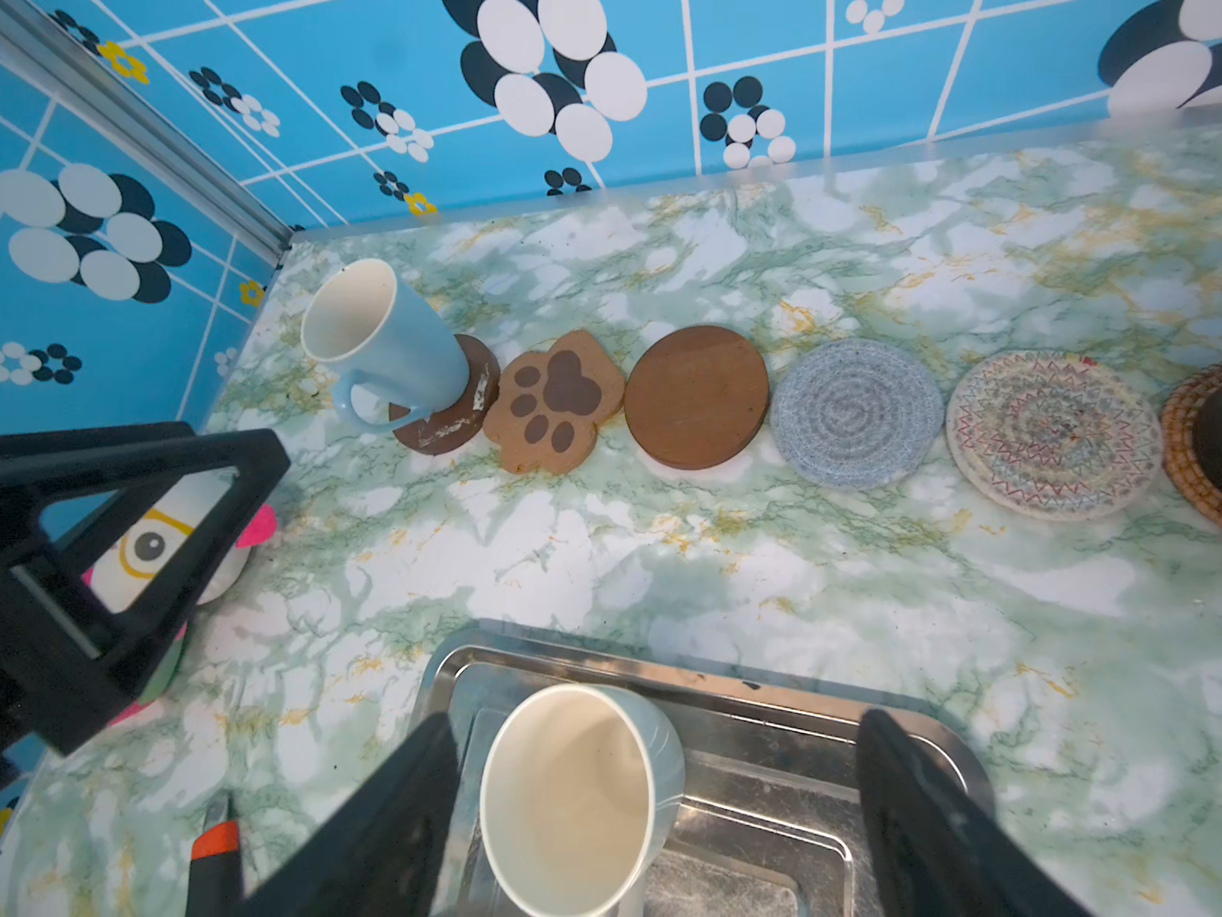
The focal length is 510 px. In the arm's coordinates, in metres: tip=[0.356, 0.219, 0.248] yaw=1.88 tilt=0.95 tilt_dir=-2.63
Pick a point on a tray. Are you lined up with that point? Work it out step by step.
Tray: pixel (753, 690)
Where the gripper would land if it went straight down: (754, 729)
Error right in the picture ≈ 0.001 m
Error up in the picture ≈ 0.020 m
Picture right, in the arm's axes = (cos(yaw), sin(yaw)) = (cos(1.88), sin(1.88)) = (-0.304, 0.953)
Picture up, in the arm's axes = (-sin(yaw), cos(yaw)) = (-0.953, -0.304)
Move = error right * picture right + error up * picture up = 0.001 * (-0.304, 0.953) + 0.020 * (-0.953, -0.304) = (-0.019, -0.005) m
Goal = tip + move = (0.356, 0.219) + (-0.019, -0.005) = (0.337, 0.214) m
Distance to move = sqrt((-0.019)^2 + (-0.005)^2) = 0.01965 m
Lined up (within 0.02 m)? 0.01965 < 0.02, so yes
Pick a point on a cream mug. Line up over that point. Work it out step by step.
Cream mug: pixel (570, 793)
Where the gripper would land if it went straight down: (754, 729)
Error right in the picture ≈ -0.098 m
Error up in the picture ≈ -0.030 m
Picture right, in the arm's axes = (cos(yaw), sin(yaw)) = (cos(1.88), sin(1.88)) = (-0.304, 0.953)
Picture up, in the arm's axes = (-sin(yaw), cos(yaw)) = (-0.953, -0.304)
Move = error right * picture right + error up * picture up = -0.098 * (-0.304, 0.953) + (-0.030) * (-0.953, -0.304) = (0.058, -0.084) m
Goal = tip + move = (0.356, 0.219) + (0.058, -0.084) = (0.414, 0.135) m
Distance to move = sqrt(0.058^2 + (-0.084)^2) = 0.102 m
Lined up already (within 0.02 m)? 0.102 >= 0.02, so no
